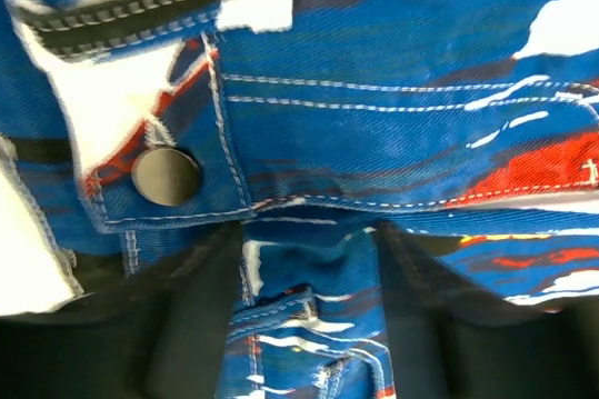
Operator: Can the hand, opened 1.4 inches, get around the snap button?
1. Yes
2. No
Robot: 1
